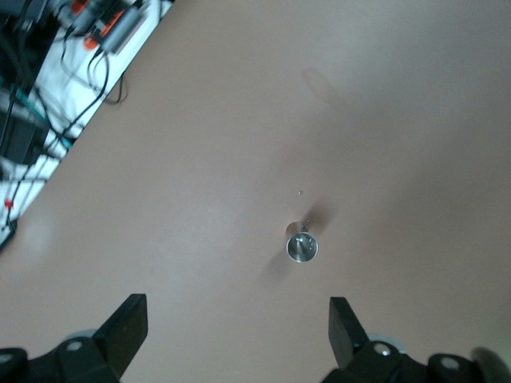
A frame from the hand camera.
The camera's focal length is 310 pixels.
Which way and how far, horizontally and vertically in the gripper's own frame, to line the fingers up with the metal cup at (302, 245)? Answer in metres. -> right 0.079, down 0.045
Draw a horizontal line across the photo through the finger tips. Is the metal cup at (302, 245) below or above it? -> above
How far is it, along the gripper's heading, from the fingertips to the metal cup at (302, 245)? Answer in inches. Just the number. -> 12.6
